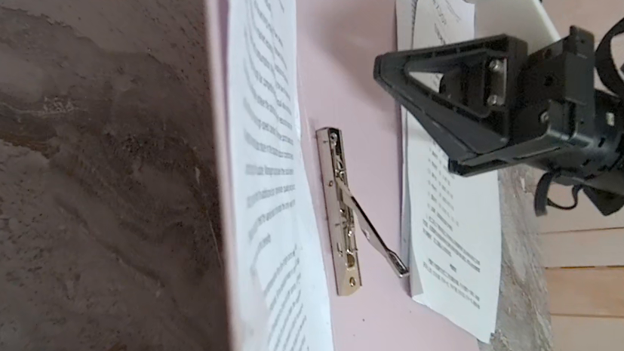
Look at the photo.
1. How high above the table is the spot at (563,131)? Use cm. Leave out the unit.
13
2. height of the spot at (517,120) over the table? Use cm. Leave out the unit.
10
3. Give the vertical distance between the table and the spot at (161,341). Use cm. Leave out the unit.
0
